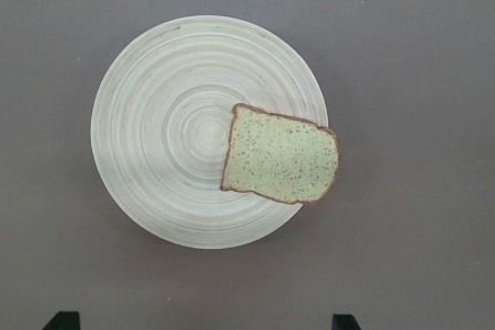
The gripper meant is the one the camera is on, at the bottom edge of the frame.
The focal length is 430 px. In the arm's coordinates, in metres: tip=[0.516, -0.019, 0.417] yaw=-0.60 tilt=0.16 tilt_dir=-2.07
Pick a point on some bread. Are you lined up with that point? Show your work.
Bread: pixel (279, 154)
Spot straight below the gripper: (222, 133)
Gap right in the image ≈ 0.072 m
Gap up in the image ≈ -0.021 m
Image right, in the arm's axes = (cos(yaw), sin(yaw)) = (cos(-0.60), sin(-0.60)) = (0.825, -0.565)
Image up, in the arm's axes = (-sin(yaw), cos(yaw)) = (0.565, 0.825)
Move = gap right × image right + gap up × image up = 0.072 × (0.825, -0.565) + (-0.021) × (0.565, 0.825) = (0.048, -0.058) m
Target = tip + move = (0.516, -0.019) + (0.048, -0.058) = (0.564, -0.077) m
Length of the move = √(0.048² + (-0.058)²) = 0.075 m
Lined up (within 0.02 m)? 0.075 ≥ 0.02, so no
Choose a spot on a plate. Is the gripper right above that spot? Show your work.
Plate: pixel (166, 129)
Spot straight below the gripper: (222, 133)
Gap right in the image ≈ -0.074 m
Gap up in the image ≈ 0.007 m
Image right, in the arm's axes = (cos(yaw), sin(yaw)) = (cos(-0.60), sin(-0.60)) = (0.825, -0.565)
Image up, in the arm's axes = (-sin(yaw), cos(yaw)) = (0.565, 0.825)
Move = gap right × image right + gap up × image up = -0.074 × (0.825, -0.565) + 0.007 × (0.565, 0.825) = (-0.057, 0.048) m
Target = tip + move = (0.516, -0.019) + (-0.057, 0.048) = (0.459, 0.029) m
Length of the move = √((-0.057)² + 0.048²) = 0.075 m
Lined up (within 0.02 m)? 0.075 ≥ 0.02, so no
